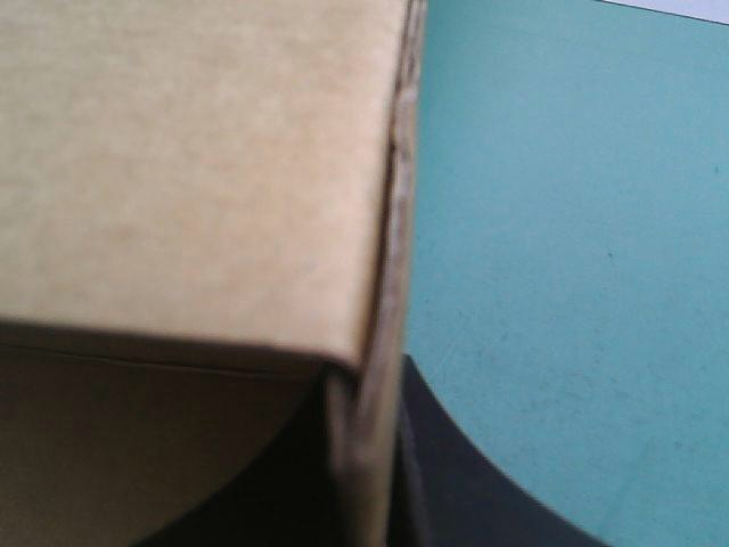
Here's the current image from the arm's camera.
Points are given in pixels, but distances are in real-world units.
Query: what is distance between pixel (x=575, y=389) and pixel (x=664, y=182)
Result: 5.1 inches
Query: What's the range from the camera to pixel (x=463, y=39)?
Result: 14.3 inches
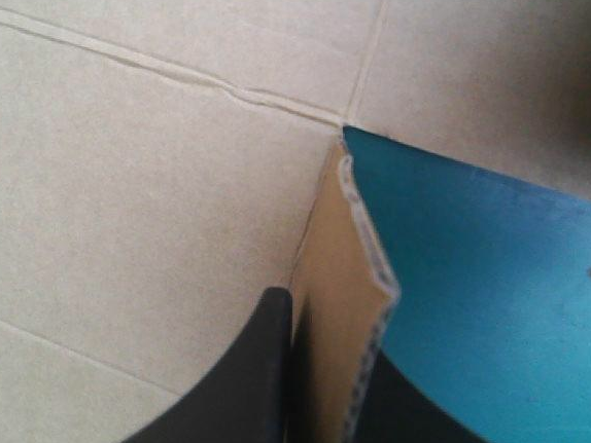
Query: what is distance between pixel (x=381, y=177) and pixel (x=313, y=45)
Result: 1.5 inches
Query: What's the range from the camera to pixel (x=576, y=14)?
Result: 4.5 inches
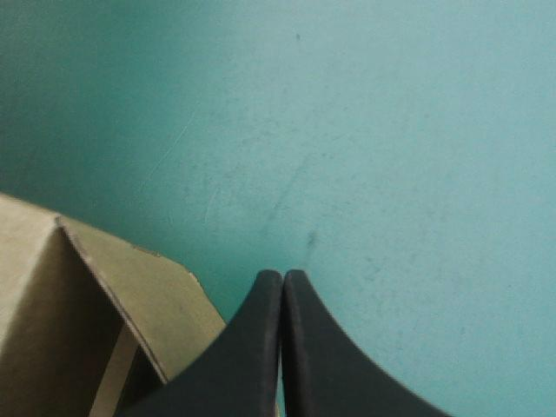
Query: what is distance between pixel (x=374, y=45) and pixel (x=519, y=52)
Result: 4.1 inches
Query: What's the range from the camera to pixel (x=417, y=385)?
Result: 10.7 inches
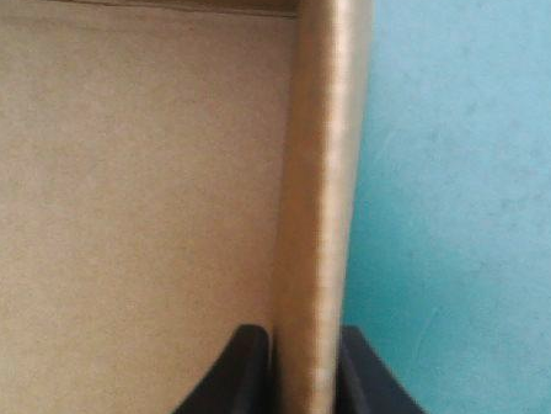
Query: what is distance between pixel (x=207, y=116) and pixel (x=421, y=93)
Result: 2.5 inches
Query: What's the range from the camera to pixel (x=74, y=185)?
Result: 7.4 inches
